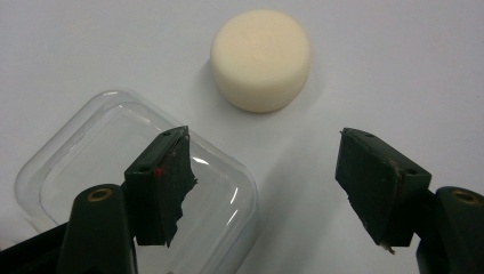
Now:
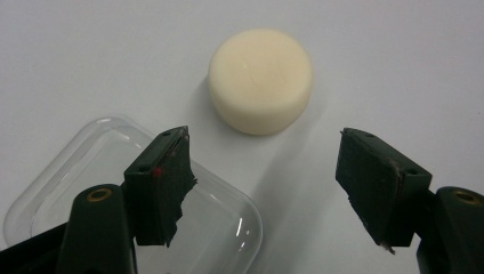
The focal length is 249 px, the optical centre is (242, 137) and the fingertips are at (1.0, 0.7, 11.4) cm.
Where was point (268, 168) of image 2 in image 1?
[268, 145]
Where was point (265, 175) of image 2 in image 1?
[264, 151]
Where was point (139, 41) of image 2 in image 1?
[147, 25]
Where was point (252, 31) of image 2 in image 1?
[254, 11]
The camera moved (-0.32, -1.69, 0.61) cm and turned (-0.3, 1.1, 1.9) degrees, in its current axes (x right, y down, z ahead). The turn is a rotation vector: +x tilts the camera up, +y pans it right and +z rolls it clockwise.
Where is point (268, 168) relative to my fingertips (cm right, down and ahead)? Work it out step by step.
In image 1: (268, 145)
Lens distortion: small
Corrected for the turn = (268, 145) rotated by (0.3, -1.1, -1.9) degrees = (263, 143)
Disparity in y = 143 - 168 = -25 px
Pixels from centre = 143 - 137 = 6 px
Depth = (focal length · move down - pixels from centre · move ahead) / disparity = (249 · (-1.69) - 6 · 0.61) / (-25) = (-420.81 - 3.66) / (-25) = -424.47 / (-25) = 17.0 cm
Right of the camera = (x - centre x) · depth / focal length = (268 - 242) · 17.0 / 249 = 1.8 cm
Down from the camera = (y - centre y) · depth / focal length = (168 - 137) · 17.0 / 249 = 2.1 cm
From the fingertips = (right, down, depth) - fingertips = (1.8, 2.1, 17.0) - (1.0, 0.7, 11.4) = (0.8, 1.4, 5.6) cm
Is that point where the fingertips would close? no
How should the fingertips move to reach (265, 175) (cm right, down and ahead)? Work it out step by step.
In image 1: (264, 151)
Lens distortion: small
Corrected for the turn = (264, 151) rotated by (0.3, -1.1, -1.9) degrees = (260, 149)
Disparity in y = 149 - 175 = -26 px
Pixels from centre = 149 - 137 = 12 px
Depth = (focal length · move down - pixels from centre · move ahead) / disparity = (249 · (-1.69) - 12 · 0.61) / (-26) = (-420.81 - 7.32) / (-26) = -428.13 / (-26) = 16.5 cm
Right of the camera = (x - centre x) · depth / focal length = (265 - 242) · 16.5 / 249 = 1.5 cm
Down from the camera = (y - centre y) · depth / focal length = (175 - 137) · 16.5 / 249 = 2.5 cm
From the fingertips = (right, down, depth) - fingertips = (1.5, 2.5, 16.5) - (1.0, 0.7, 11.4) = (0.5, 1.8, 5.1) cm
Is that point where the fingertips would close? no
